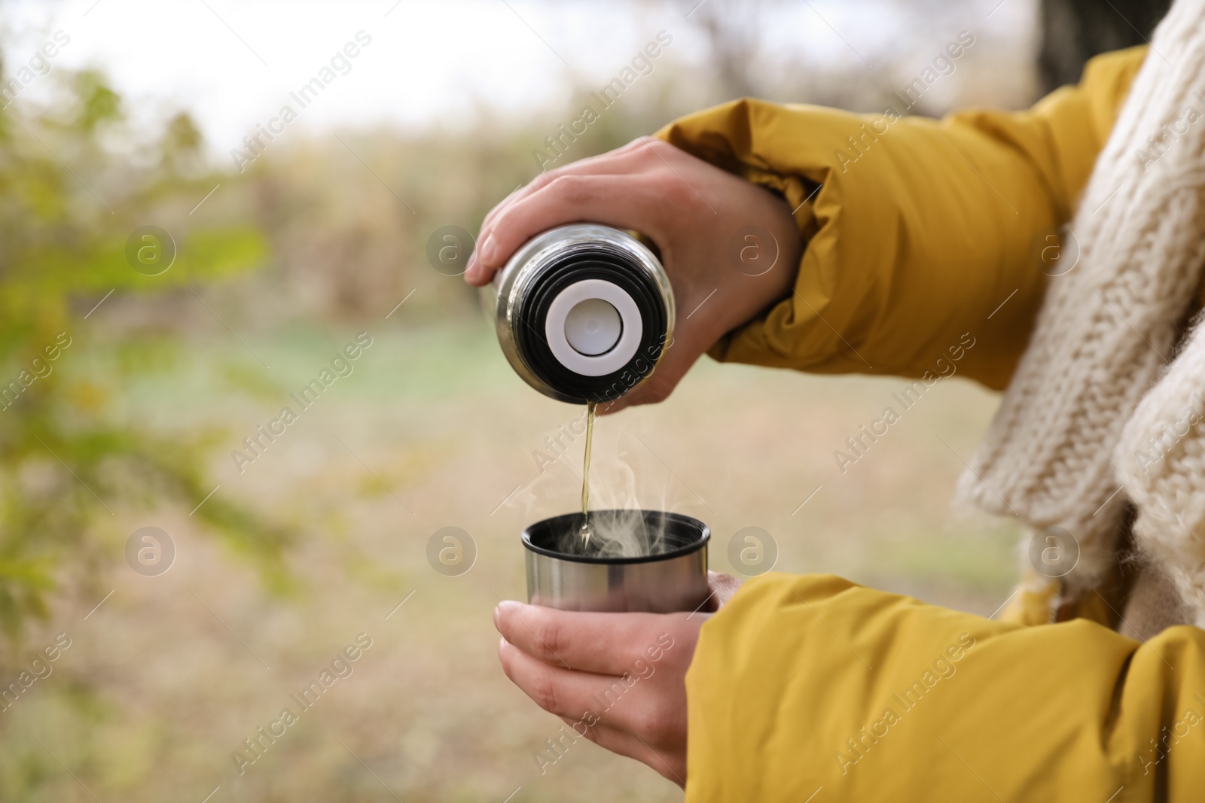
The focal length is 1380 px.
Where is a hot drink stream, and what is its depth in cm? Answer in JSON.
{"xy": [587, 477], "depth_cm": 56.1}
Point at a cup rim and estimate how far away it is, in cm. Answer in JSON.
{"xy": [623, 561], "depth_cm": 50.1}
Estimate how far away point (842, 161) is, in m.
0.577
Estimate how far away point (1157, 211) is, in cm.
54.8
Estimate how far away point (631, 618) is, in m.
0.497
